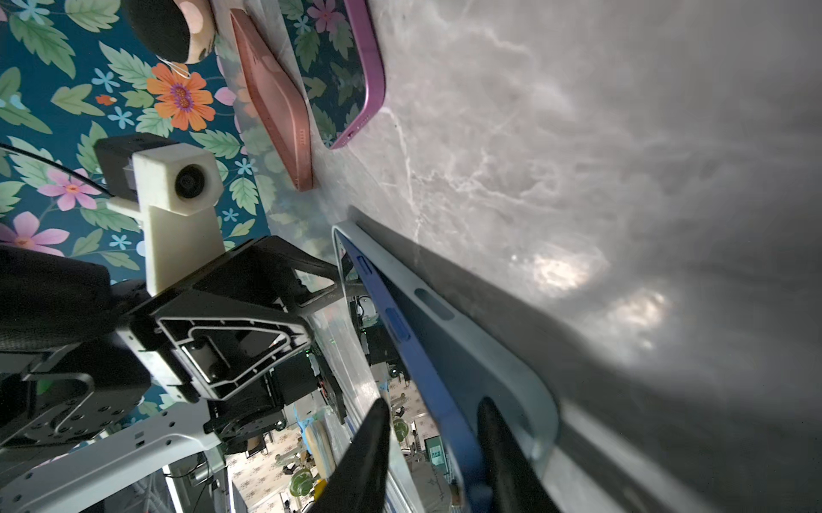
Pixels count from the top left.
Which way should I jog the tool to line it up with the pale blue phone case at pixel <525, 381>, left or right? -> Right.
